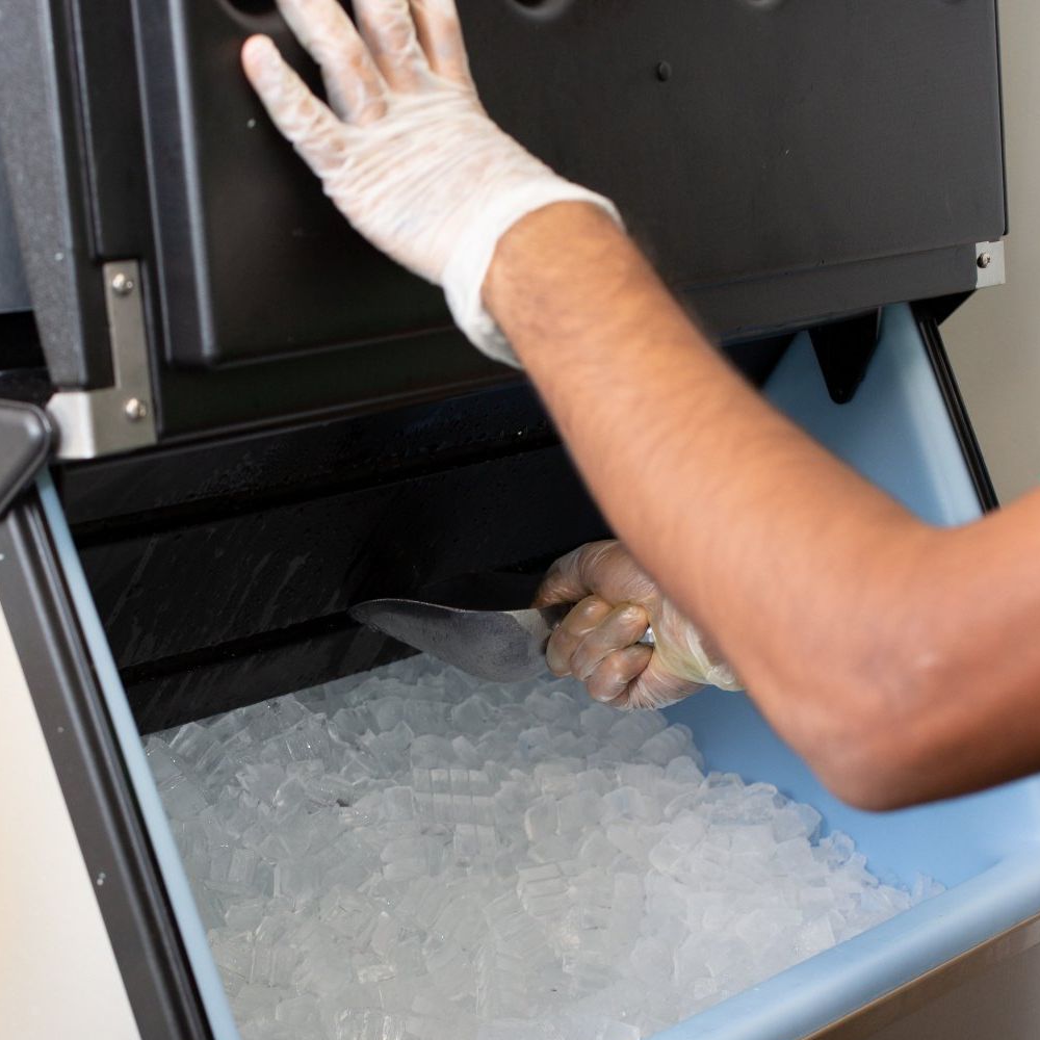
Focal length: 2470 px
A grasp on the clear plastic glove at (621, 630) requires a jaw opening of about 0.3 feet.
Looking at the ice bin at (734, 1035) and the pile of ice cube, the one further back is the pile of ice cube.
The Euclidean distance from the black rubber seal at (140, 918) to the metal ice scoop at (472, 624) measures 1.8 feet.
